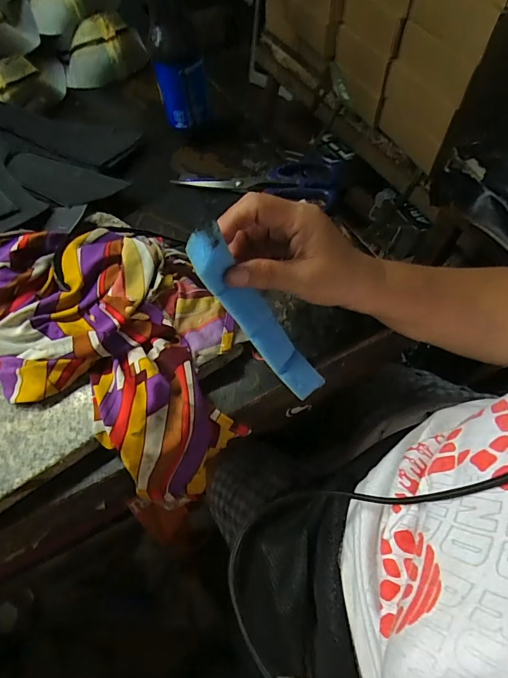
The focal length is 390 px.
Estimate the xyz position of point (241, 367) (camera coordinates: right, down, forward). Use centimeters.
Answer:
(-1.2, 2.5, 33.5)

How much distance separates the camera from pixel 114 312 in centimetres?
32.2

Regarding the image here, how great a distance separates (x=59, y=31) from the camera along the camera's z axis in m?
0.583

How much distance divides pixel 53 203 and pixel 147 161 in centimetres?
12.9

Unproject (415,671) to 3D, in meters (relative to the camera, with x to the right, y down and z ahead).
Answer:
(0.080, 0.166, 0.193)

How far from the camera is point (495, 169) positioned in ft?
1.921

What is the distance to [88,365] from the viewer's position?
0.311 metres

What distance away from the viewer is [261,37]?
4.017ft

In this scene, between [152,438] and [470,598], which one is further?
[152,438]

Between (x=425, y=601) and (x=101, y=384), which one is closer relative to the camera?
(x=425, y=601)

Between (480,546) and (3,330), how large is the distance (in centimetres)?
36.6

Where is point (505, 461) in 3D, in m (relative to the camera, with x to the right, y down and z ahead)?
(0.152, 0.075, 0.239)

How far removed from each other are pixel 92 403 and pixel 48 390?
1.37 inches

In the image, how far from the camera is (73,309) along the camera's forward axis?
1.087ft

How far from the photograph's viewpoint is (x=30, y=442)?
291 millimetres

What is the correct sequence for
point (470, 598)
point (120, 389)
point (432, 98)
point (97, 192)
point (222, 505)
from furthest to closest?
1. point (432, 98)
2. point (222, 505)
3. point (97, 192)
4. point (120, 389)
5. point (470, 598)

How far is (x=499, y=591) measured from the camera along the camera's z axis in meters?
0.196

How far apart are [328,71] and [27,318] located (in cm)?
95.3

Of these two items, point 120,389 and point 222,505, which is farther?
point 222,505

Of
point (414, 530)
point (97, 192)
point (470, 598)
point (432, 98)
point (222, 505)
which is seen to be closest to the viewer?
point (470, 598)

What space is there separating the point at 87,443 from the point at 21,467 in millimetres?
48

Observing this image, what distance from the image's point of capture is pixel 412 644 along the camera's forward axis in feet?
0.668

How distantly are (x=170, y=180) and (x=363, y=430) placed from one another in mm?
393
